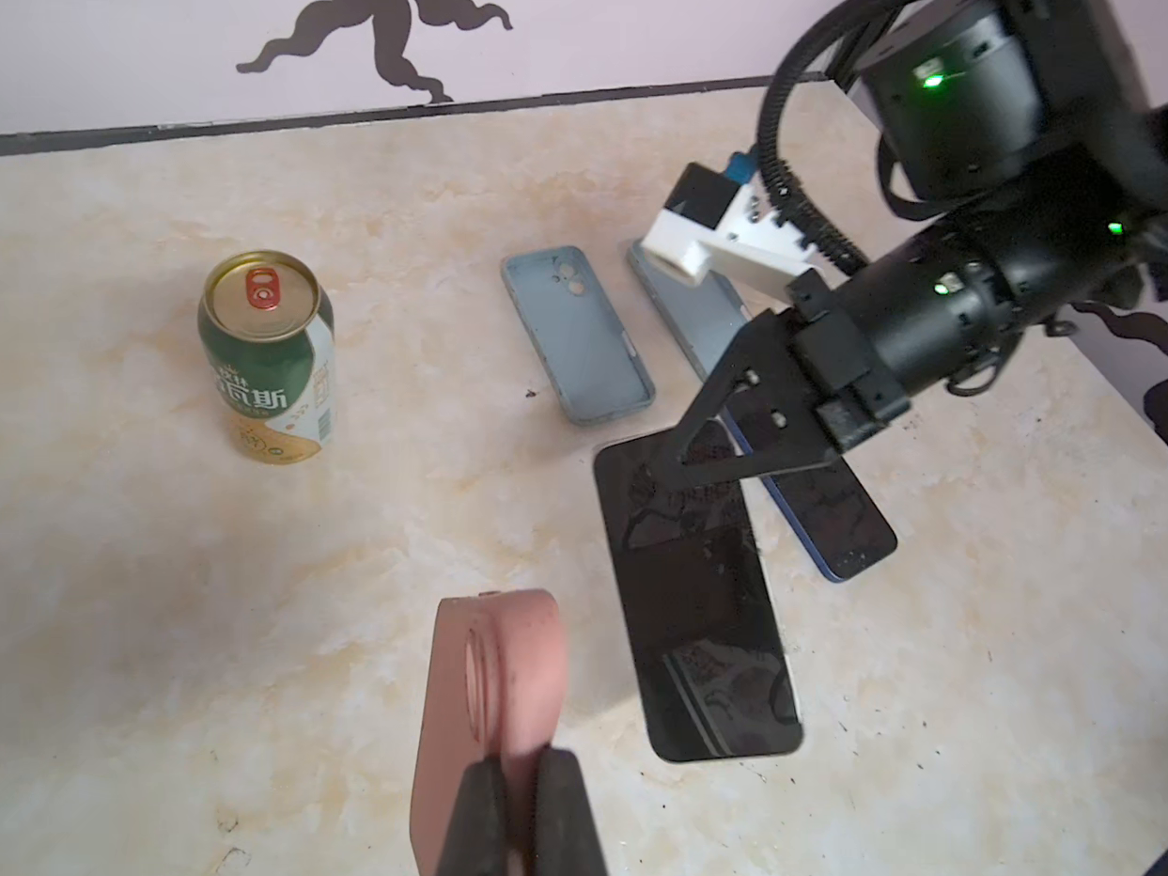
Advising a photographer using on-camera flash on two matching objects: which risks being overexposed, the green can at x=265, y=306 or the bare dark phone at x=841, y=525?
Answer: The green can
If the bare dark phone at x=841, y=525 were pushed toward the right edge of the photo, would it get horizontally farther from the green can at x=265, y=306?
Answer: Yes
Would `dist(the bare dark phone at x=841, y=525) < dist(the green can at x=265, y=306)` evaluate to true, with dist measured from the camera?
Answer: No
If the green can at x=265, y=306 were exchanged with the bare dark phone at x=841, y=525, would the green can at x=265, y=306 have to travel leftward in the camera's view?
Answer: No
